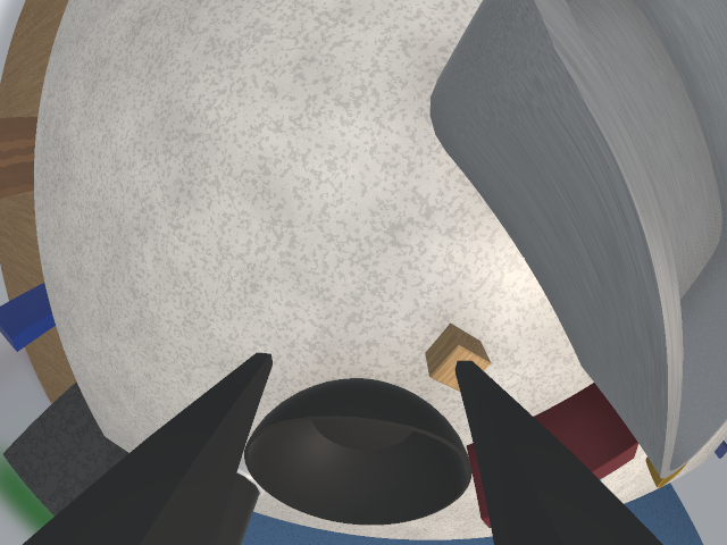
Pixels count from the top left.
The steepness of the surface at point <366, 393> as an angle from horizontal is 74°.
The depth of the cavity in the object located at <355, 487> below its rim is 6.7 centimeters.
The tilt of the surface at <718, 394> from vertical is 0°.
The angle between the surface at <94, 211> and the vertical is 90°.
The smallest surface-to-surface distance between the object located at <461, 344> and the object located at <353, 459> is 1.5 centimeters.
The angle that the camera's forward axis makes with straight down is 20°.
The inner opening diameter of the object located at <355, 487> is 15.2 centimeters.
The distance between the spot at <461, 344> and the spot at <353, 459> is 16.3 centimeters.
